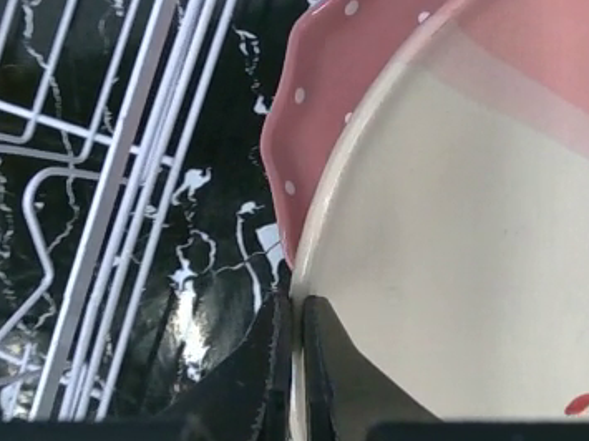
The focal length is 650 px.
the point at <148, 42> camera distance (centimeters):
19.7
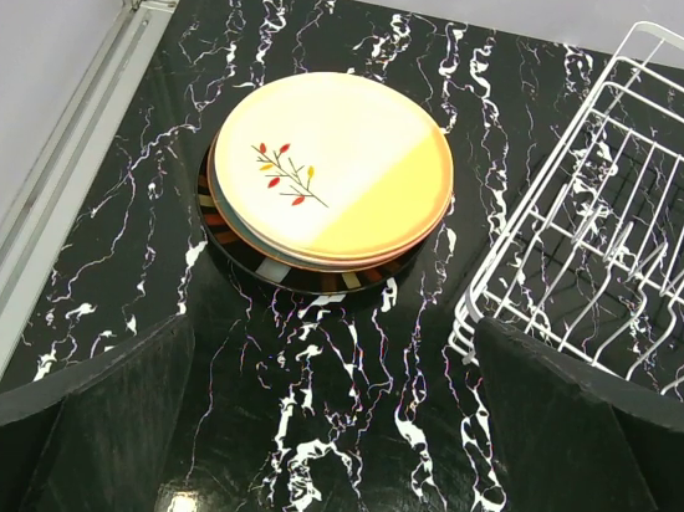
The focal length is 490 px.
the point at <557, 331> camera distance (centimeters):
44.0
